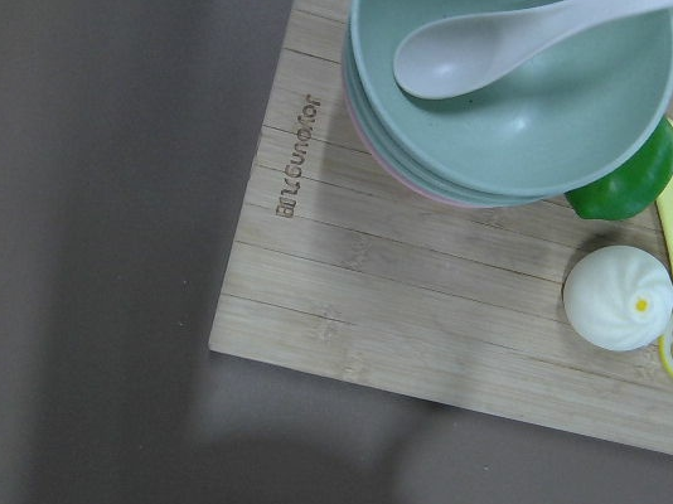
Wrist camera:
Input: Tell me the distance between the wooden board at (453,304) and the point at (521,58). (in m)
Output: 0.145
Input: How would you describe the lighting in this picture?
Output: Dim, with soft shadows
Input: The point at (358,329) and the point at (521,58): which is further from the camera?
Output: point at (358,329)
Input: How far into the scene is the wooden board at (453,304), counting from the camera in m?
Output: 0.339
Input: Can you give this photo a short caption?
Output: Stacked bowls and spoon on a wooden board
Input: How far is the point at (22,315) from me, looking through this camera in m?
Output: 0.344
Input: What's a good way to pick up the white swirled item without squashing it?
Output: Grip it gently around its sides with light pressure, in case it's soft.
